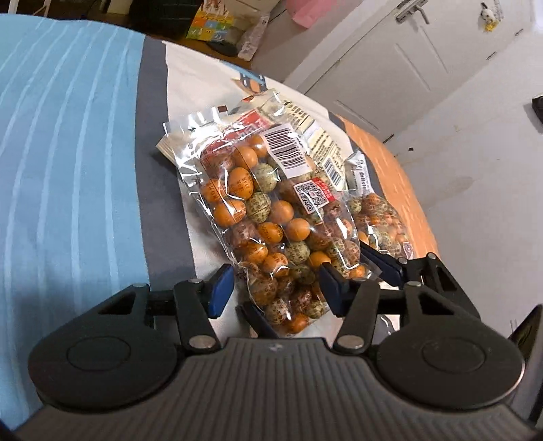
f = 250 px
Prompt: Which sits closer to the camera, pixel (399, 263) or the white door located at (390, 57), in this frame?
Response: pixel (399, 263)

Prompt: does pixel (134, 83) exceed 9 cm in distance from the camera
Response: yes

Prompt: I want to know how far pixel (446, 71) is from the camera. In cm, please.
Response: 113 cm

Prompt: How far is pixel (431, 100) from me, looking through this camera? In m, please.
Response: 1.35 m

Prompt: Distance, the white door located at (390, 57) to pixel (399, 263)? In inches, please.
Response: 53 in

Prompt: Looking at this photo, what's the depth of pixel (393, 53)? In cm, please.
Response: 103 cm

